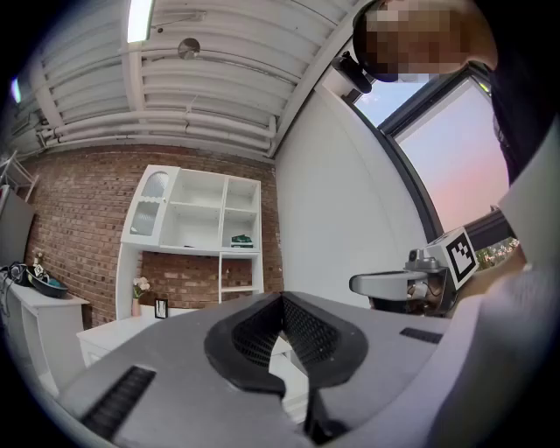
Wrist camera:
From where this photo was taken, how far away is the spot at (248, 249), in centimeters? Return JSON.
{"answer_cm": 93.5}
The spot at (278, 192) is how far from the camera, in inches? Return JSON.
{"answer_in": 63.5}
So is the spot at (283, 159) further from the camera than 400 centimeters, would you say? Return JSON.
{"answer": false}
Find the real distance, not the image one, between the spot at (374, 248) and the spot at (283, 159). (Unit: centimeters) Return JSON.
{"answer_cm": 147.4}
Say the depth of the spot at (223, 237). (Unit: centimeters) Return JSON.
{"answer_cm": 111.0}
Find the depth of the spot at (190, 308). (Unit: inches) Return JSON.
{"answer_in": 33.5}
